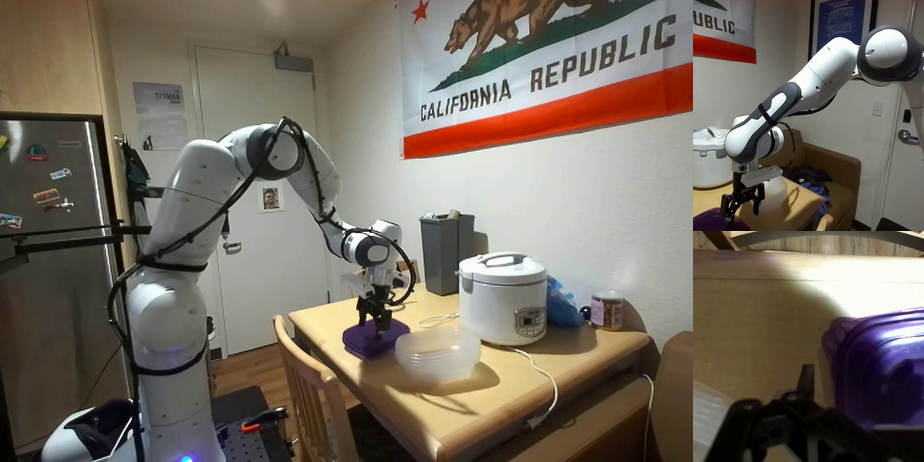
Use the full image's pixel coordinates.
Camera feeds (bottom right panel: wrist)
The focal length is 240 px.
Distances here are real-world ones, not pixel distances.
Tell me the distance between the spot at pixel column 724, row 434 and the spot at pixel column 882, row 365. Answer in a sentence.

My estimate is 14 cm.

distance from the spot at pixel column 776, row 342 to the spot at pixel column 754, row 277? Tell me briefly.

About 6 cm apart.

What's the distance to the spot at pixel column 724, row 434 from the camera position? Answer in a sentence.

I'd say 9 cm.

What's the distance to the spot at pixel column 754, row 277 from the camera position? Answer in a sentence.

I'd estimate 22 cm.

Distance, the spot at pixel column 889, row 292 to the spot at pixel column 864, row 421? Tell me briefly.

Around 12 cm, point to point.

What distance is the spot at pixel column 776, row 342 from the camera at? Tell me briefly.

Estimated at 23 cm.

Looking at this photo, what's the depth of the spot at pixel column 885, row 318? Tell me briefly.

Somewhere near 20 cm.

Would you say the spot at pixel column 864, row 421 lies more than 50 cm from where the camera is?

No

